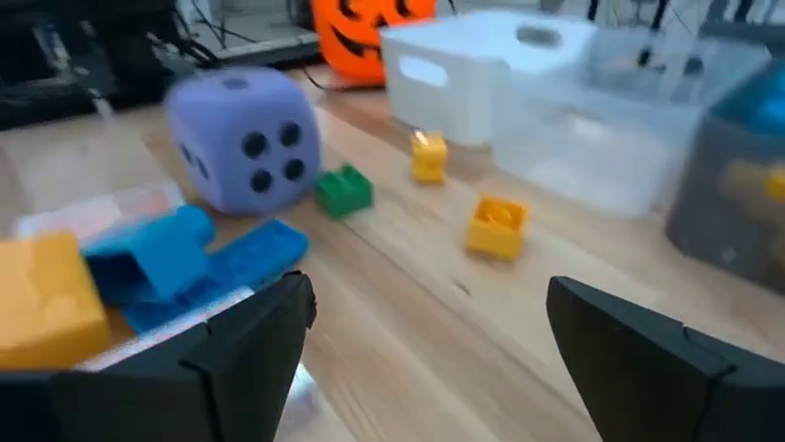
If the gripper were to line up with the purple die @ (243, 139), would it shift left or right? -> left
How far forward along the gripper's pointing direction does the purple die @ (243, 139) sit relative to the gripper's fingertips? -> about 0.155 m
